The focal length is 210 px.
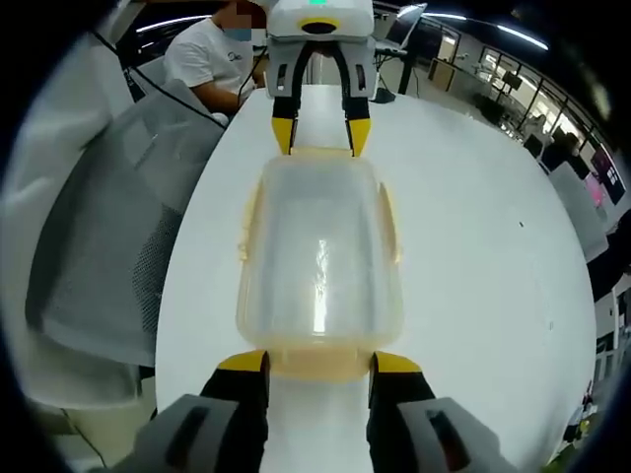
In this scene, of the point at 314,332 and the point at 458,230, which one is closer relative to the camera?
the point at 314,332

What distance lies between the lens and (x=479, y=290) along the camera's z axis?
0.206m

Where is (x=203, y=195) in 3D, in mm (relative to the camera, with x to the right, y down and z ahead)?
(-163, -81, 261)

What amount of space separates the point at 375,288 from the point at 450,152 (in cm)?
36.9

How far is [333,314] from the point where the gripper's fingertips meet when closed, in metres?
0.039

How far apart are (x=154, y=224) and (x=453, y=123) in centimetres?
73.3

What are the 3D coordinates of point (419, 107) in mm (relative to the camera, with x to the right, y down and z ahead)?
(297, -415, 439)

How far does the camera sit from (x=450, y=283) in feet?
0.690

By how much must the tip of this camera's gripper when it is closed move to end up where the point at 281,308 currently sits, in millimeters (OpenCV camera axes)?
(-41, -7, 42)

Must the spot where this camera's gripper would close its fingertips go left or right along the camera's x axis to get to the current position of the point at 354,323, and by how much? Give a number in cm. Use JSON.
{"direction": "right", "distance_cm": 2.0}

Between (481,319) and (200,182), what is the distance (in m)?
0.438

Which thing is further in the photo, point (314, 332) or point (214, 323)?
point (214, 323)

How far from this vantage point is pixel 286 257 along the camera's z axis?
0.191 metres

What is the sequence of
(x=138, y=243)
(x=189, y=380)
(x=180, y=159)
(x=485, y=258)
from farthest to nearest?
(x=180, y=159) > (x=485, y=258) > (x=138, y=243) > (x=189, y=380)

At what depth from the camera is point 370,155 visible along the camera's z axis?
1.000ft

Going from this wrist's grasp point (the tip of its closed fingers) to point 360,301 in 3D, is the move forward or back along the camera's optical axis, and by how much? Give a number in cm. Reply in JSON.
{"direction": "forward", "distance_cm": 4.6}

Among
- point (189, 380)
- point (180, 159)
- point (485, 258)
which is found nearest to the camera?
point (189, 380)

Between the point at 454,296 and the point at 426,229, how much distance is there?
0.093 meters

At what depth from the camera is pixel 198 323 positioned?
184 mm

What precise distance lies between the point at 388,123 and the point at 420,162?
0.134 meters

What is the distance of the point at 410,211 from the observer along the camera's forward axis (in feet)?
0.836

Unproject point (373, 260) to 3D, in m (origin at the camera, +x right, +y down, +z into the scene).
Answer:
(0.054, 0.009, 0.192)

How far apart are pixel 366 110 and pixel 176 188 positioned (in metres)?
0.293

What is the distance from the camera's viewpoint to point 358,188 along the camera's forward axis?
0.220 m

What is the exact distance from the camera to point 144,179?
0.211m

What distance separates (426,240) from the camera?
235 mm
